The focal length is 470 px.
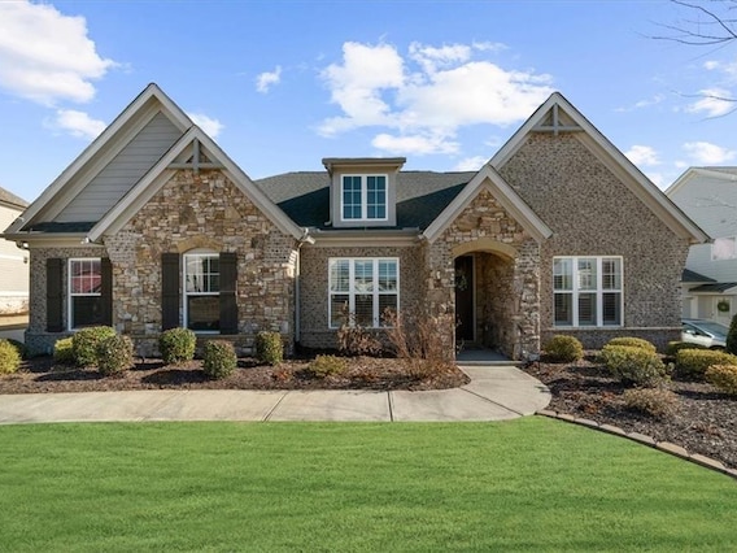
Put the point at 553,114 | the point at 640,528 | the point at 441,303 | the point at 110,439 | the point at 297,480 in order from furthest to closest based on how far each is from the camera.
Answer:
the point at 553,114
the point at 441,303
the point at 110,439
the point at 297,480
the point at 640,528

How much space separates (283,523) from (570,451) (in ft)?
13.0

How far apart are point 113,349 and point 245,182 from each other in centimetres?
527

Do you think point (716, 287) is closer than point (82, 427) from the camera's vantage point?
No

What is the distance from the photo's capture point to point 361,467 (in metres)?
5.64

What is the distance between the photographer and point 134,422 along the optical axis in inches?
303

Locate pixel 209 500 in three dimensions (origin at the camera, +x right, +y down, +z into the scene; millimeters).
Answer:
(-1608, 2264, 4780)

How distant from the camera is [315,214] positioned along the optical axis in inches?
624

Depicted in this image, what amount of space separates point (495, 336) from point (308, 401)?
25.3 ft

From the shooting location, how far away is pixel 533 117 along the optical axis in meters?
15.0

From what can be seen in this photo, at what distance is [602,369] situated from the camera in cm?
1155

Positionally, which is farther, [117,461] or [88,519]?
[117,461]

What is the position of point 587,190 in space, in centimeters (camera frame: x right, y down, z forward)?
(701, -277, 1522)

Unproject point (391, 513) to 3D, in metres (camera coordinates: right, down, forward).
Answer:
(0.22, 2.26, 4.51)

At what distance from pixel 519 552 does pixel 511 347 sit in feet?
31.2

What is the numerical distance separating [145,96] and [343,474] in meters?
14.0

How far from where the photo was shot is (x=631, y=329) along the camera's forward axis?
15.0 meters

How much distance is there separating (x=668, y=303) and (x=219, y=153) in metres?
14.4

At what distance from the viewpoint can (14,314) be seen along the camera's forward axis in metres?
30.4

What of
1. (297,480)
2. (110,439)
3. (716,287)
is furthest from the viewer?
(716,287)

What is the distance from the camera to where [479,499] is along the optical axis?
482 centimetres

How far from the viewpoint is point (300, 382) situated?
10359 mm

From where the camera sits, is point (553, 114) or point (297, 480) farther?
point (553, 114)
